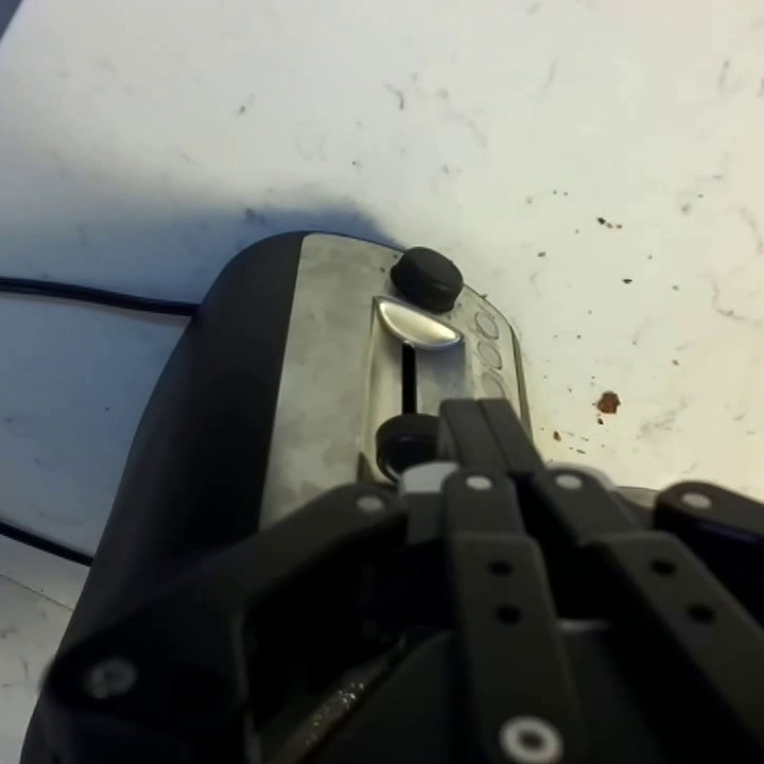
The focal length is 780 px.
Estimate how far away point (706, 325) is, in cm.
36.3
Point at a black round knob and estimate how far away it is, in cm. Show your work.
Pixel: (426, 277)
Edges: (398, 261), (457, 297)
Apparent span = sqrt((457 - 398)^2 + (297 - 261)^2) = 69 px
True span: about 2.7 cm
Distance from the camera = focal length * true span / apparent span = 780 * 2.7 / 69 = 30.5 cm
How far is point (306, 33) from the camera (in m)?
0.294
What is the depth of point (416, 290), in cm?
30.3
